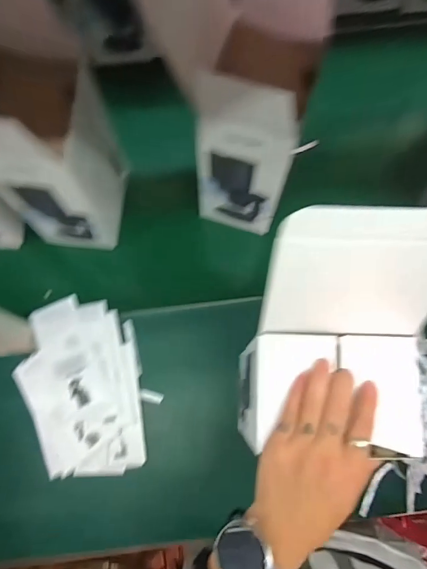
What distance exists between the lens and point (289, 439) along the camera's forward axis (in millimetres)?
302

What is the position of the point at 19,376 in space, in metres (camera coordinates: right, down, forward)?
(-0.304, 0.147, 0.557)

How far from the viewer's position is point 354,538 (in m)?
0.409

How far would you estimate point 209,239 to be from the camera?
80.6 cm

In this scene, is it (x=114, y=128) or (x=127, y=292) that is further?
(x=127, y=292)

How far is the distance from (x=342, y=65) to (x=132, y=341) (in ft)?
3.549

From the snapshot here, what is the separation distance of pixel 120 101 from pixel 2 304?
424 millimetres

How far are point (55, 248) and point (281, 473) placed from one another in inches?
23.68

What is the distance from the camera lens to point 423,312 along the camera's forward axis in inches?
12.99

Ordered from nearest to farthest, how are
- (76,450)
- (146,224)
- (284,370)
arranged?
(284,370) < (76,450) < (146,224)

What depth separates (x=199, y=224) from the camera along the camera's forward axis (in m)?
0.796

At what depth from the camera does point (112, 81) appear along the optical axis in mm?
658

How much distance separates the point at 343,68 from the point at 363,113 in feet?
0.459

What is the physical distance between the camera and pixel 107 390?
0.537 metres

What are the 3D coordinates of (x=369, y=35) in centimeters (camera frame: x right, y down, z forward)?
(42.8, -67.8, 112.0)

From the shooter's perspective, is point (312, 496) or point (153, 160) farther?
point (153, 160)

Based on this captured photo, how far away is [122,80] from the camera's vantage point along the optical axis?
0.665 m

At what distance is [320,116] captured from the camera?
50.60 inches

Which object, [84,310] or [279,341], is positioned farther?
[84,310]

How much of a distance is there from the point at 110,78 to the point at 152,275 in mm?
353

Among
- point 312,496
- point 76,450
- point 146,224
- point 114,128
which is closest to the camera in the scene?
point 312,496

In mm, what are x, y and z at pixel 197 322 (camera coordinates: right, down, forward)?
(-27, 66, 595)

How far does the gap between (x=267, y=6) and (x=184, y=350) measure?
443mm
